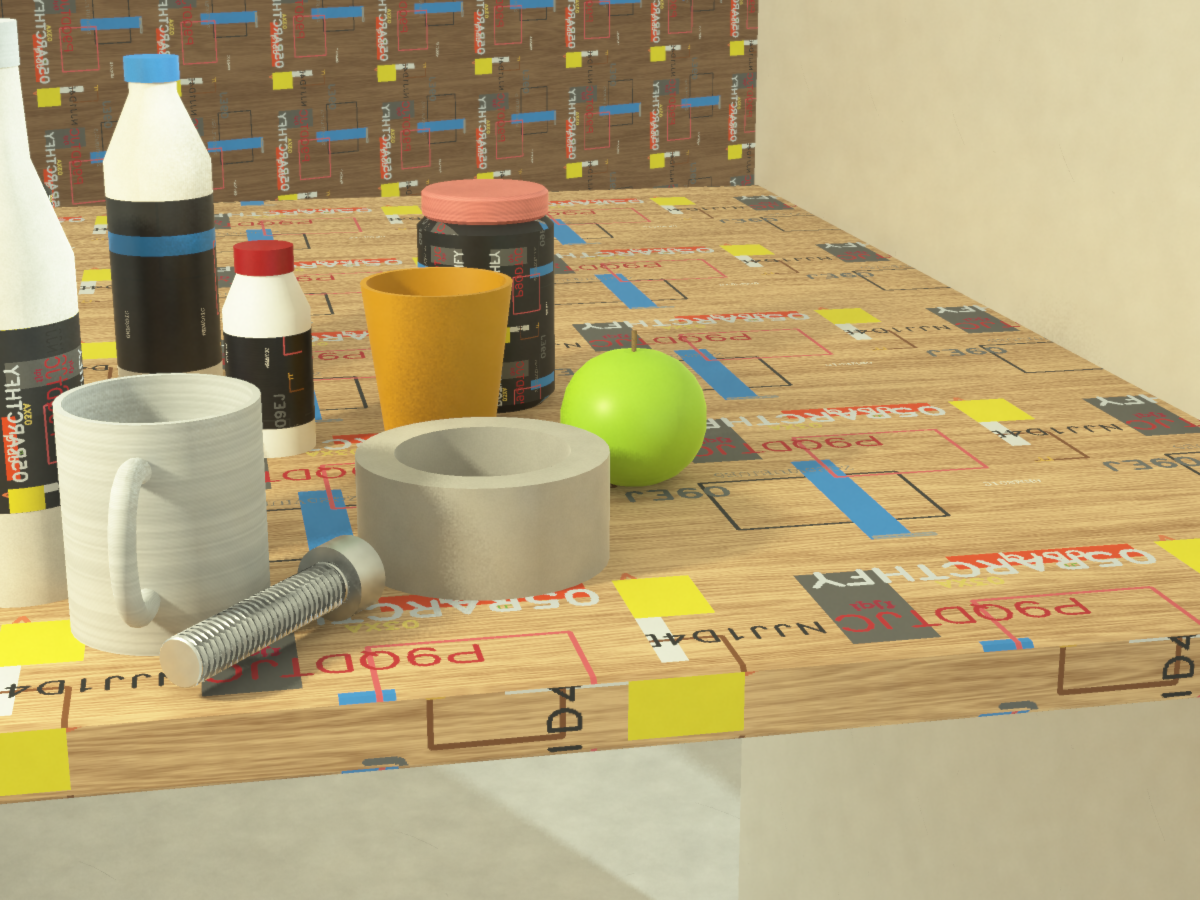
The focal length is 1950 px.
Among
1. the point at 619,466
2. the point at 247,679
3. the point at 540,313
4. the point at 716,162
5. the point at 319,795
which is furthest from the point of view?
the point at 716,162

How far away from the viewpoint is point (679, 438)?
0.92 meters

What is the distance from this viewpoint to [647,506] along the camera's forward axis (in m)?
0.92

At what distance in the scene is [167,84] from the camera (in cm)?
107.9

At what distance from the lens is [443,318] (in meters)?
0.95

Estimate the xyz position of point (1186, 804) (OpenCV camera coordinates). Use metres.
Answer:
(0.332, 0.201, 1.106)

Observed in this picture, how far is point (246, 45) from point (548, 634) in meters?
4.17

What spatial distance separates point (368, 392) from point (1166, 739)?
501mm

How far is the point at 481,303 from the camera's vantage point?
3.149ft

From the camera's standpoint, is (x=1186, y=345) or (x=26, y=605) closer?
(x=26, y=605)

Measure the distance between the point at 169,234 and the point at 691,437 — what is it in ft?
1.12

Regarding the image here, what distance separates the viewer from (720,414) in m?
1.08

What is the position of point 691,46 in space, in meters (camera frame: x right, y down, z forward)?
(0.262, -1.155, 5.595)

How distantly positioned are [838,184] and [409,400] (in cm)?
75.6

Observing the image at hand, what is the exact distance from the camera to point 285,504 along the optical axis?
92.3cm

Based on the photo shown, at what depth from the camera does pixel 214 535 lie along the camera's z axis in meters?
0.74

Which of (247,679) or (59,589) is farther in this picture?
(59,589)
